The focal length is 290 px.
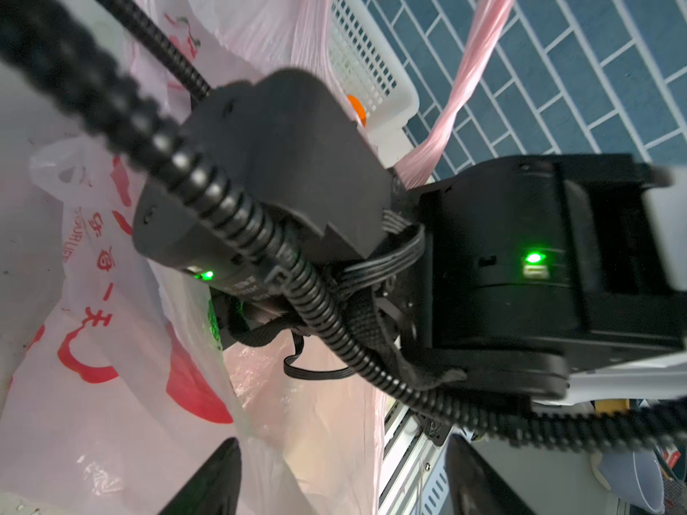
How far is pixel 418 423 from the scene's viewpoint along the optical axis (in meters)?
0.397

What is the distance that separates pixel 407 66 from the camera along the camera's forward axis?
0.603m

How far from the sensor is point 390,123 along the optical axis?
1.417ft

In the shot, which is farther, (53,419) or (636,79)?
(636,79)

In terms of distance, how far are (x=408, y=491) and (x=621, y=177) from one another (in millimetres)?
411

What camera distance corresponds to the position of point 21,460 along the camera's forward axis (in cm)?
21.2

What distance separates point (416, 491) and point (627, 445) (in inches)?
14.94

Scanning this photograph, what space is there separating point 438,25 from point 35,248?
644mm

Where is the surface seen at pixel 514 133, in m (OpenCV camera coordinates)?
(0.313, -0.210, 0.542)

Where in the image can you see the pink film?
(297, 445)

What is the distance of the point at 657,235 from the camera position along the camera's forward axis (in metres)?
0.086

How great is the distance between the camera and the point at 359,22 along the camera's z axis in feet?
1.395

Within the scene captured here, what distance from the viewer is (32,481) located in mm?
211

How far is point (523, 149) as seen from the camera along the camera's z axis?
21.53 inches

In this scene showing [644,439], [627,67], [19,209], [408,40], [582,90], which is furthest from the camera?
[408,40]

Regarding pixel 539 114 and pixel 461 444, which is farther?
pixel 539 114

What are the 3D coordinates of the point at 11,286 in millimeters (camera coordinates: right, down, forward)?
(-277, 23, 239)

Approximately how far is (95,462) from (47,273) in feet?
0.521
